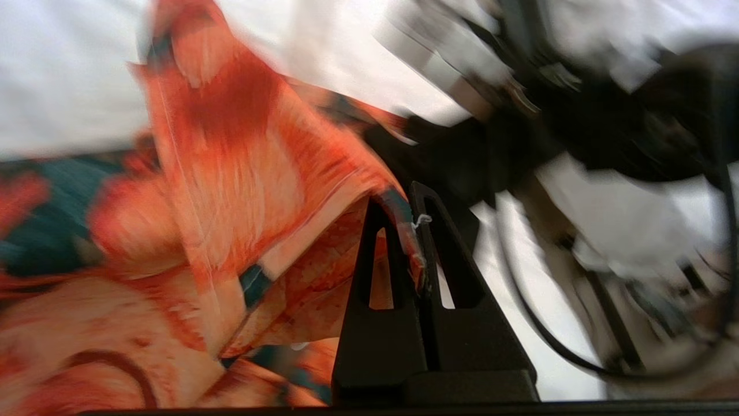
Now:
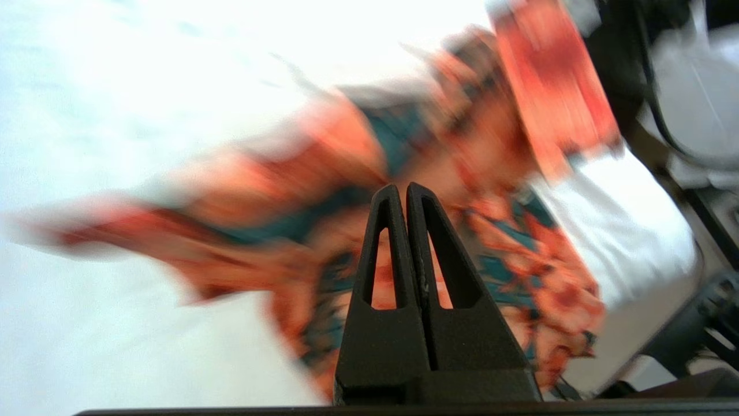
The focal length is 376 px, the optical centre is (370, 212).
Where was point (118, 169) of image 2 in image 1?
out of view
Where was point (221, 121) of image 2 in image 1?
out of view
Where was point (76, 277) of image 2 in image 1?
out of view
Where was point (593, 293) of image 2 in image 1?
out of view
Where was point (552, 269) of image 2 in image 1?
out of view
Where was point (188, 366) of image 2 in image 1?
out of view
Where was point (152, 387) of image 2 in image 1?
out of view
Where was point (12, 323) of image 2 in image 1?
out of view
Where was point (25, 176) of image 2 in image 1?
out of view
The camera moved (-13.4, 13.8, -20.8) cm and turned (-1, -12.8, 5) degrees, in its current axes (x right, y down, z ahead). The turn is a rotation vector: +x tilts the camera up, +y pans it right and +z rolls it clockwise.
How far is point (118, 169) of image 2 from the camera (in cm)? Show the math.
In image 1: out of view, so can't triangulate
Depth ≈ 51.5 cm
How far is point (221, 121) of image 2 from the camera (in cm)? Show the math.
In image 1: out of view, so can't triangulate
Depth ≈ 55.6 cm
